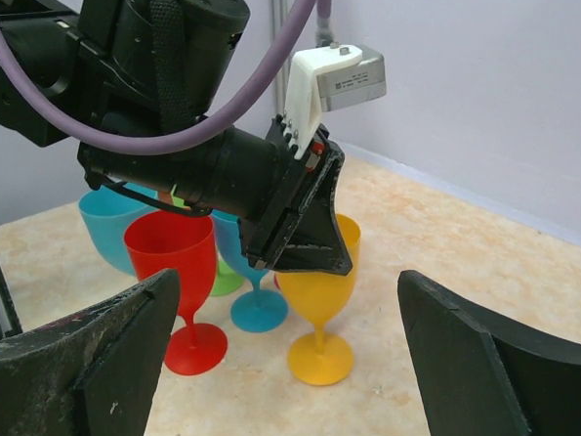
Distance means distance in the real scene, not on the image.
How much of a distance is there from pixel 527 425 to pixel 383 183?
747 millimetres

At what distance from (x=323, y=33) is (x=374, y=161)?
66.4 cm

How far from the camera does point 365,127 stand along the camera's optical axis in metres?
0.90

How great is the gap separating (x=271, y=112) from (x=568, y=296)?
0.81 metres

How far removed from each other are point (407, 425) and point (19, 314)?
496mm

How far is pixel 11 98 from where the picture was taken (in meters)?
0.21

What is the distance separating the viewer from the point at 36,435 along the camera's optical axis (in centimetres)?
6.7

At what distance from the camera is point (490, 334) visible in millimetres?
82

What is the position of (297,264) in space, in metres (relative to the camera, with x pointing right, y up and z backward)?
(0.005, -0.036, -0.296)

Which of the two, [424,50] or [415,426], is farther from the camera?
[424,50]

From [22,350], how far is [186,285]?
0.937 feet

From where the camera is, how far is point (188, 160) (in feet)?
0.74

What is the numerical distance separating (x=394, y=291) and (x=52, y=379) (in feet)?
1.61

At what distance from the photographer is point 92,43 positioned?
0.20 metres

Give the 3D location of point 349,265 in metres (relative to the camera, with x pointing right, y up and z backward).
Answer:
(0.048, -0.039, -0.314)

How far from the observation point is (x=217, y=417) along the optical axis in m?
0.38

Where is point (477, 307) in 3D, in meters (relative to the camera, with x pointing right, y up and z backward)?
(0.050, -0.024, -0.100)

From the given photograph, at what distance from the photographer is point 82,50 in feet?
0.65

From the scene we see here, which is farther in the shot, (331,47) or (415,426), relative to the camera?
(415,426)

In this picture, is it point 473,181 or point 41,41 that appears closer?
point 41,41

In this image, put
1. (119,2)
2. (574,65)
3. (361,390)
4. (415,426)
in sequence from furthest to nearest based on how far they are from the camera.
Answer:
(574,65) > (361,390) > (415,426) > (119,2)

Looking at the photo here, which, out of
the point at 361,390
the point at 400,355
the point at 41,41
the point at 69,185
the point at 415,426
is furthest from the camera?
the point at 69,185

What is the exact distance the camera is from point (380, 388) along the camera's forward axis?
39.6cm
